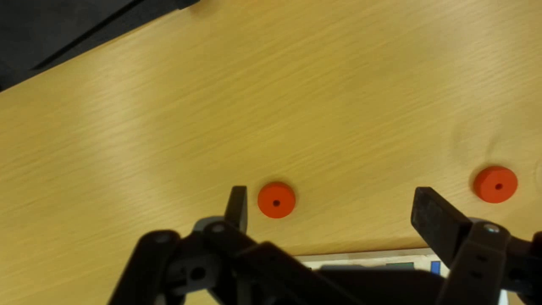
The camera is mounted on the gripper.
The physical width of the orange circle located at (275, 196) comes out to 3.6 cm.
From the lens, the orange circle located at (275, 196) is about 29.7 cm away.
